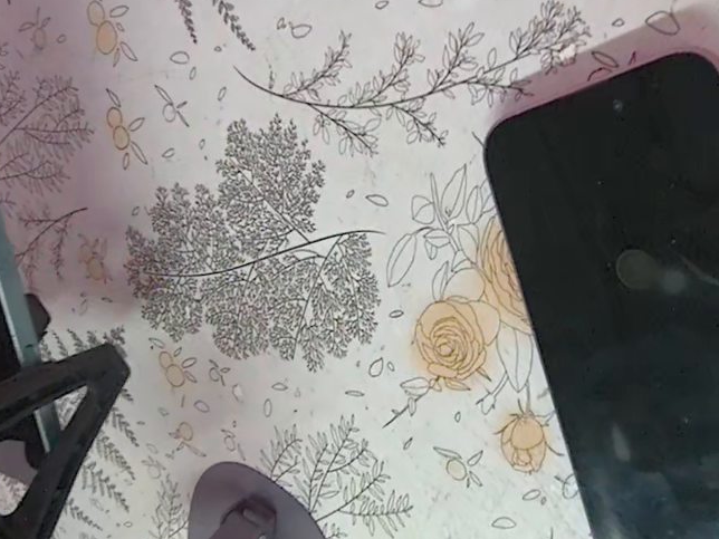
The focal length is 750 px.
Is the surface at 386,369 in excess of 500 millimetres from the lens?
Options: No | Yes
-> No
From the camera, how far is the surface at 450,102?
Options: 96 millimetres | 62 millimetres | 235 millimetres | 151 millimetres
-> 235 millimetres
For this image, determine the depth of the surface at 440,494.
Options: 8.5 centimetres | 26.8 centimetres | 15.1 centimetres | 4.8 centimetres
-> 26.8 centimetres
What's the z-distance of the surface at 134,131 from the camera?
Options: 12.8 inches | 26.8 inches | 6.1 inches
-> 12.8 inches
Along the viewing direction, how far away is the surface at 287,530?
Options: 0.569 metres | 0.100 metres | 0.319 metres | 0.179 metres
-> 0.319 metres
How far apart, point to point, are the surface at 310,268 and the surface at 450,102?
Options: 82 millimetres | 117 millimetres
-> 82 millimetres
